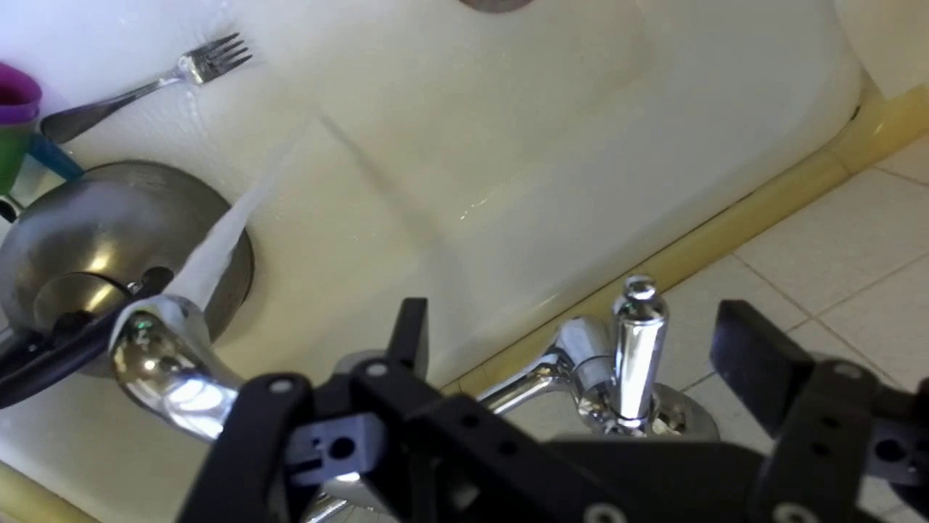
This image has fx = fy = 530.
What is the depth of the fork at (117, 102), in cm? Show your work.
True span ~ 19.9 cm
Endpoints: (45, 136), (243, 45)
Span in the image = sqrt((243 - 45)**2 + (136 - 45)**2) = 218 px
Distance = focal length * true span / span in the image = 530 * 19.9 / 218 = 48.4 cm
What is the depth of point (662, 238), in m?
0.416
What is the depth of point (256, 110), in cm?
49.1
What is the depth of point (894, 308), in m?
0.286
